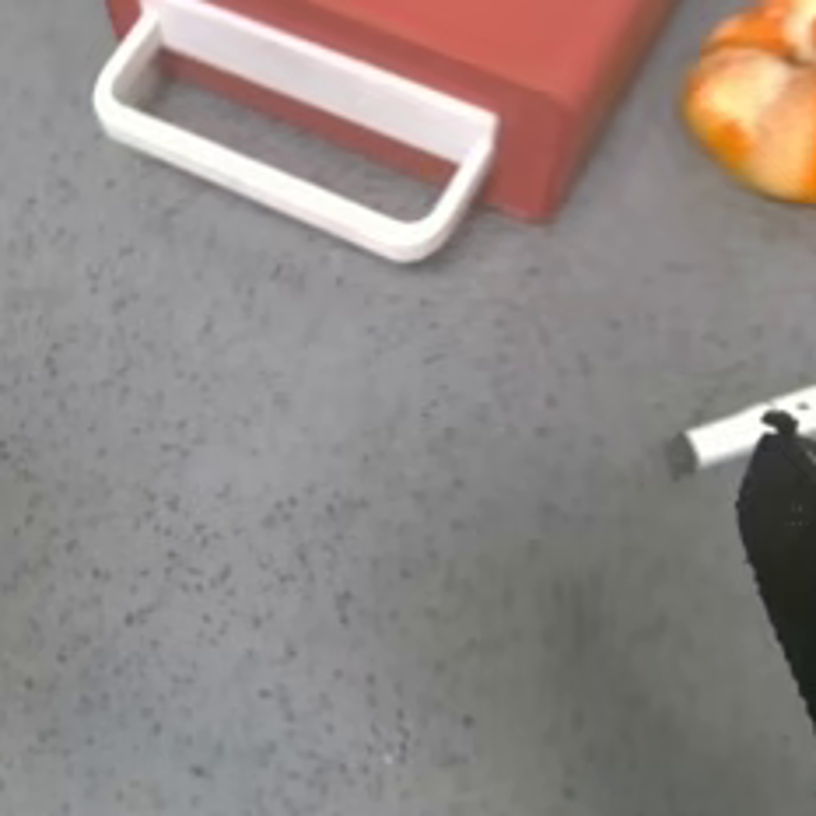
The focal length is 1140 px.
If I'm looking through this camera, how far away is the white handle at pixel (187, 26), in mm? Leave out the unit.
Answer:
438
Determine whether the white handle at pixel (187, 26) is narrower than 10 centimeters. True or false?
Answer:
True.
